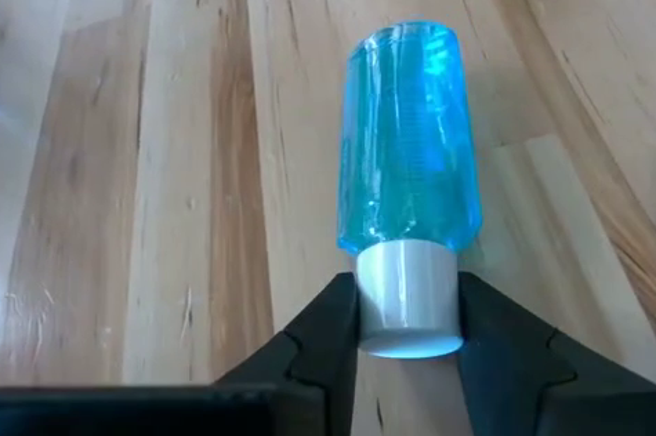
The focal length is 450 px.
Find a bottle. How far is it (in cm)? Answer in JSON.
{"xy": [408, 222], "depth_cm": 9.8}
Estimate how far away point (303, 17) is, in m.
0.17
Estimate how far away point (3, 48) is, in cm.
20.0
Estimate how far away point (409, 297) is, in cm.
9.0
